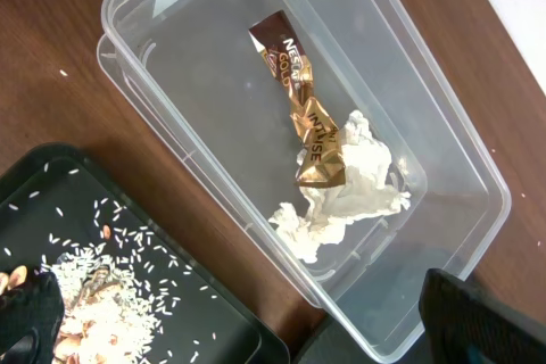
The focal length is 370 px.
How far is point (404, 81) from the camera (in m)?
0.320
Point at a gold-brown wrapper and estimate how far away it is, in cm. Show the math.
Pixel: (320, 174)
Endpoints: (273, 15), (327, 187)
Apparent size = √((327 - 273)² + (187 - 15)²) = 180 px
Actual size ≈ 15.1 cm
Depth = focal length · actual size / apparent size = 370 · 15.1 / 180 = 31.0 cm
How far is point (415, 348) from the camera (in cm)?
40.7
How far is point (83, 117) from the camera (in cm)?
29.4
